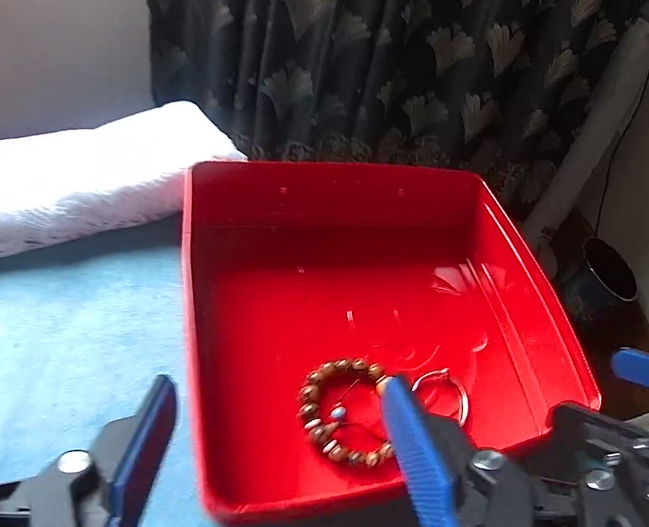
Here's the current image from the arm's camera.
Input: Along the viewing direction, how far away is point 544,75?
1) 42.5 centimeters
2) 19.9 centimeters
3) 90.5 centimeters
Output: 3)
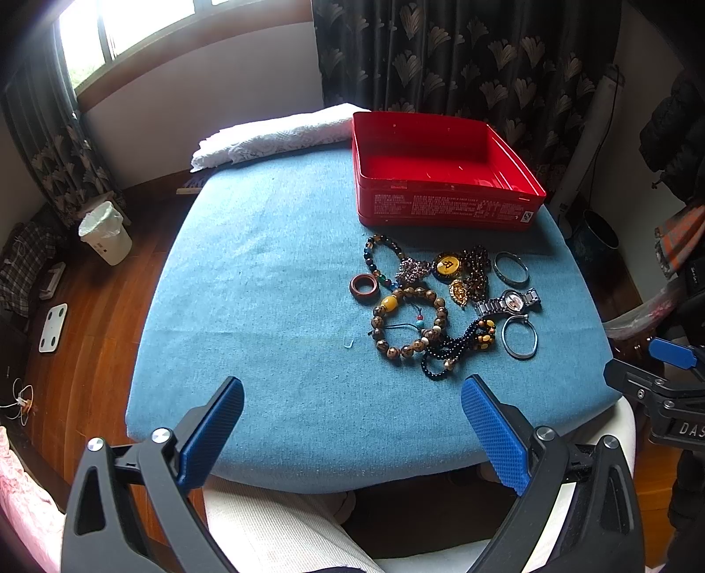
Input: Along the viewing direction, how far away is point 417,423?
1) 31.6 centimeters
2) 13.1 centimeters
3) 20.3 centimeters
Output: 3)
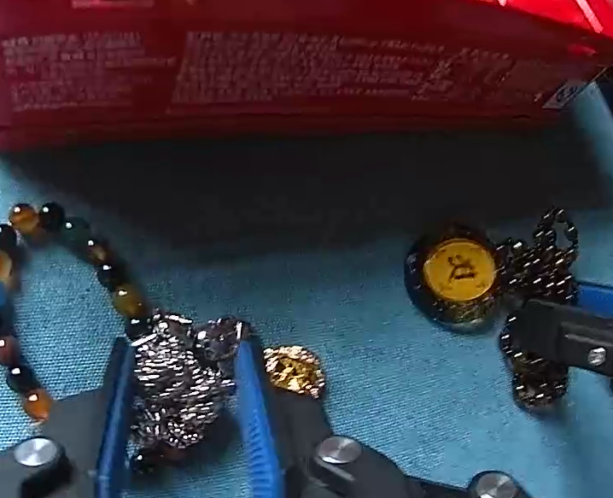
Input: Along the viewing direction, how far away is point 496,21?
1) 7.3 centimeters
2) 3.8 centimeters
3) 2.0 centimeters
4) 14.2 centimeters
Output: 4)
